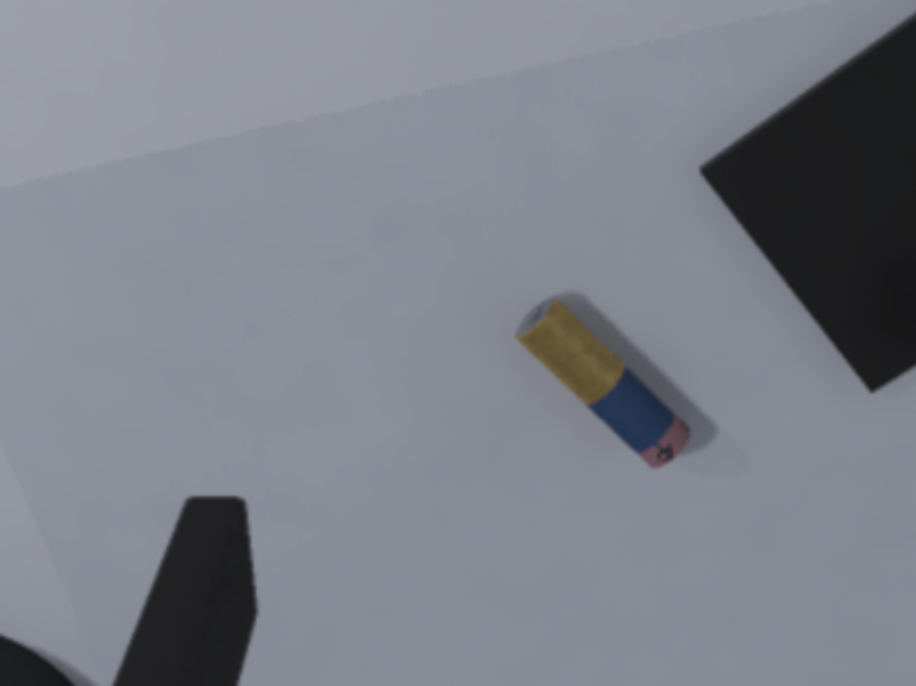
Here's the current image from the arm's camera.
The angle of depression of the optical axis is 65°.
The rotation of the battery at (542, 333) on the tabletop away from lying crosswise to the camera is 44°.
